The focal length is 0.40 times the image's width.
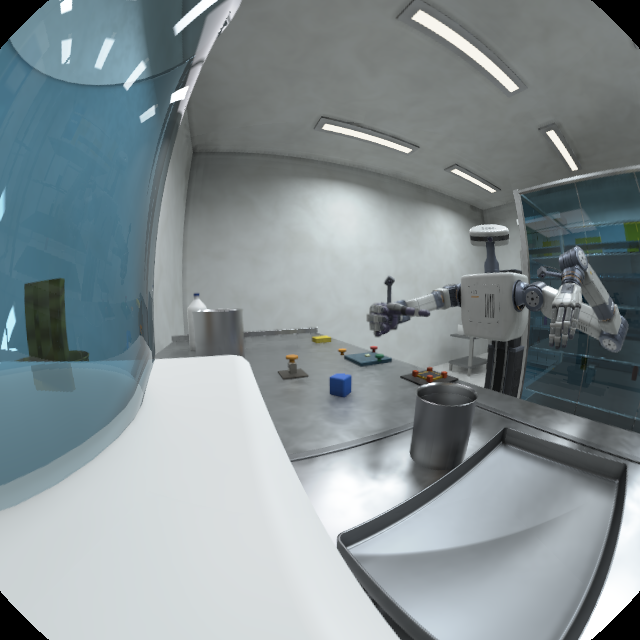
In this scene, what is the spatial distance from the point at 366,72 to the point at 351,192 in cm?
183.7

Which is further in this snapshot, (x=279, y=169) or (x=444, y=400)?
(x=279, y=169)

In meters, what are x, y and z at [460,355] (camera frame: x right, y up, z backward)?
(2.604, -0.658, -4.161)

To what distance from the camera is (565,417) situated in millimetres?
350

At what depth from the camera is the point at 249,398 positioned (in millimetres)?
111

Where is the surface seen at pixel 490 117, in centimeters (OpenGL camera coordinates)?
(175.6, 208.6, -157.5)

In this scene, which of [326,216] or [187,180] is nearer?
[187,180]

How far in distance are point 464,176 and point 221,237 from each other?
11.580 feet

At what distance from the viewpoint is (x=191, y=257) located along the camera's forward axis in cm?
252.5

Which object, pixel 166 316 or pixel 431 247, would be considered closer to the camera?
pixel 166 316

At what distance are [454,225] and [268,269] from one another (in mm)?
3410

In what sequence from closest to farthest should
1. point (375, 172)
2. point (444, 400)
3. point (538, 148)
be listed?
point (444, 400) < point (538, 148) < point (375, 172)

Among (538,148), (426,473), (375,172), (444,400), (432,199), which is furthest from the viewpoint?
(432,199)

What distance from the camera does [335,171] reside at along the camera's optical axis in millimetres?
3051

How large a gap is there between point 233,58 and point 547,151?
3.585m

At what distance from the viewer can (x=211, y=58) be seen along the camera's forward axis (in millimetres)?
1040

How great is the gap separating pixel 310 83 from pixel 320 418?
96.74 inches

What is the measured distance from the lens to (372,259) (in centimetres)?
333.3

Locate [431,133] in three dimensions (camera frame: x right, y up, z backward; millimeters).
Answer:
(1268, 2121, -2130)

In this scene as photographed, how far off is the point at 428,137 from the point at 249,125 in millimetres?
2023

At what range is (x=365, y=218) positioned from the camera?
325.6 centimetres

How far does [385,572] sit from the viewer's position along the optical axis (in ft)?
0.501

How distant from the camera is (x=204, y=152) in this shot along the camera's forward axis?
2.425 m
